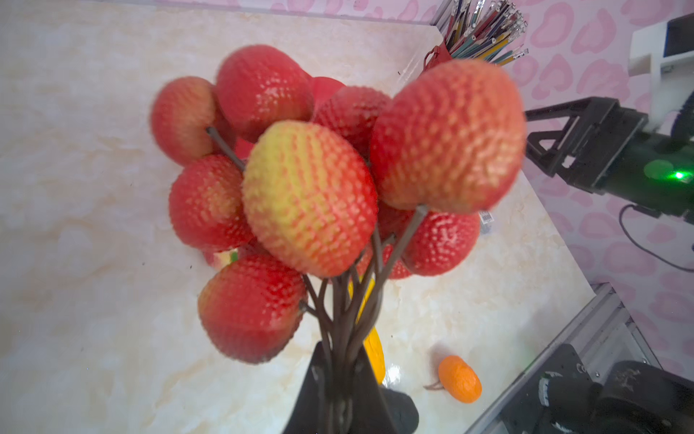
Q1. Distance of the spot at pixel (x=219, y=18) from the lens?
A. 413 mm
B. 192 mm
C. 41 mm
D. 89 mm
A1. A

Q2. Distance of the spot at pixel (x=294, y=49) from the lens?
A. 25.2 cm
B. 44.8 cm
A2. B

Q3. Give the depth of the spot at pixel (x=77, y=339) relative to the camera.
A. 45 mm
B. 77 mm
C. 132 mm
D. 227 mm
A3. D

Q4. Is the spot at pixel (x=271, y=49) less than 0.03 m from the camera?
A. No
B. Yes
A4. A

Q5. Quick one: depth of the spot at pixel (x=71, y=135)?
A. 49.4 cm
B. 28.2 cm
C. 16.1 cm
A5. B

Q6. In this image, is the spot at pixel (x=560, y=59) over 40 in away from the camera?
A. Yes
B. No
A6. B

